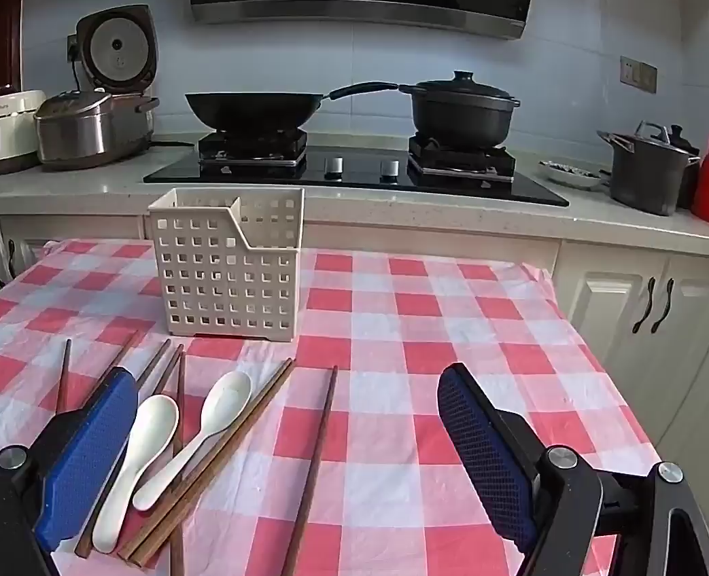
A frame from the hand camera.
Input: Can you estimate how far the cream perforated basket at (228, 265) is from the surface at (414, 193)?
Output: 393 mm
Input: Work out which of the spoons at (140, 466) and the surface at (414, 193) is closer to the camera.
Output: the spoons at (140, 466)
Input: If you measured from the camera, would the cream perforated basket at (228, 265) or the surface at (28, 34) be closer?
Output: the cream perforated basket at (228, 265)
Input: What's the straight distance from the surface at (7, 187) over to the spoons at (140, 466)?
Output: 834 mm
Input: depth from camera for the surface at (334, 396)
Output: 373 mm
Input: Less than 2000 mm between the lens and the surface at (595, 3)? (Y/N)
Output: Y
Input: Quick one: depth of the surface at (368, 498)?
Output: 274 mm
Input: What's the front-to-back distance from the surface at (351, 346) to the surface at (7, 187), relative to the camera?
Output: 240 mm
